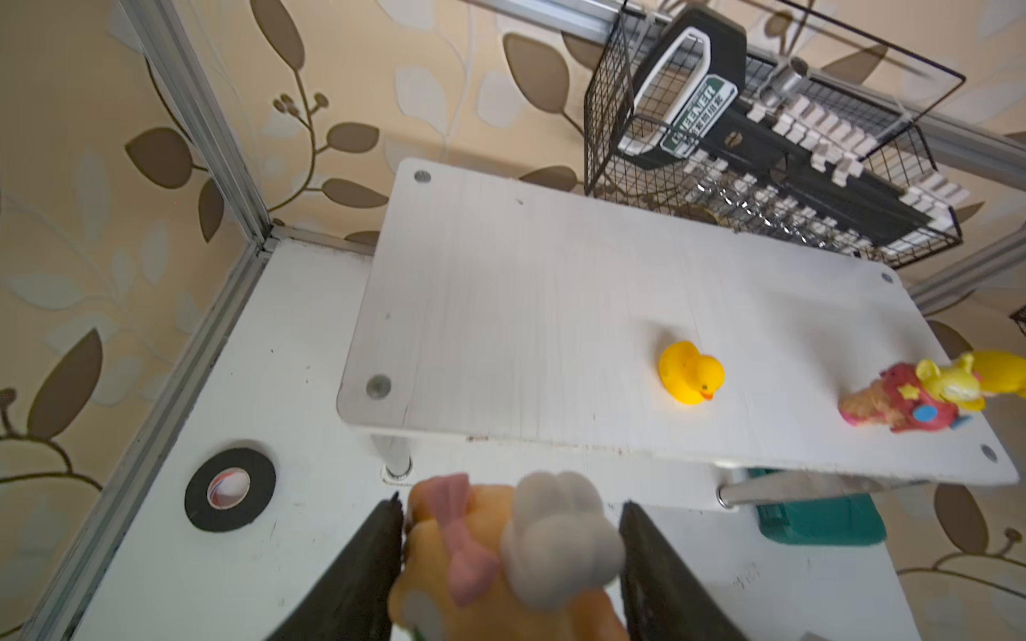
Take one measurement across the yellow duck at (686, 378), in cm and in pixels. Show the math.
True span ≈ 3.1 cm
Opposite edges: (674, 397), (702, 354)
Span in pixels = √((702 - 674)² + (397 - 354)²) = 51 px
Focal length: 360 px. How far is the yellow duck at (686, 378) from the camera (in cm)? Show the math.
Distance = focal length × true span / span in pixels = 360 × 3.1 / 51 = 21.9 cm
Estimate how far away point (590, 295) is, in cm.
25.9
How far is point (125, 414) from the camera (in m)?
0.462
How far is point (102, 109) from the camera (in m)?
0.371
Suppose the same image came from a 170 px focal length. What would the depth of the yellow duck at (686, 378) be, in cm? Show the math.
Distance = focal length × true span / span in pixels = 170 × 3.1 / 51 = 10.3 cm
